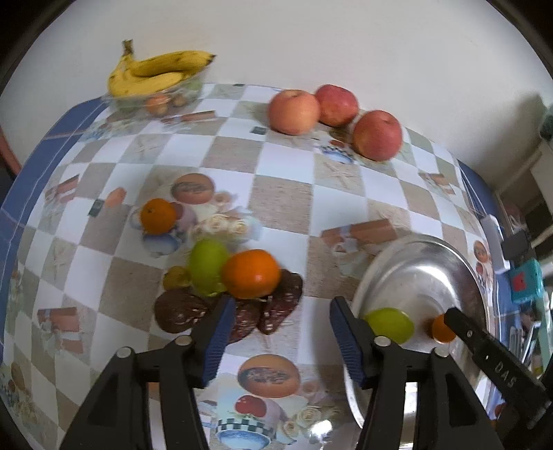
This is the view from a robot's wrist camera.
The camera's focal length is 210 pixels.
Measure how far point 165,154 and point 242,264 are from each other. Give it in cm. Just the number.
Answer: 20.6
Tell me how far it is between point 213,368 and point 389,358. Give it in cm. Just the number.
Answer: 6.6
Distance, point 255,357 to point 139,267, in cm? Just the number.
Answer: 14.1
camera to point 165,154 distance pls
Give it in cm. Just the number.
Answer: 23.3
Tell me the distance from the viewpoint to point 213,368. Give it in cm. Just the number.
Answer: 6.9
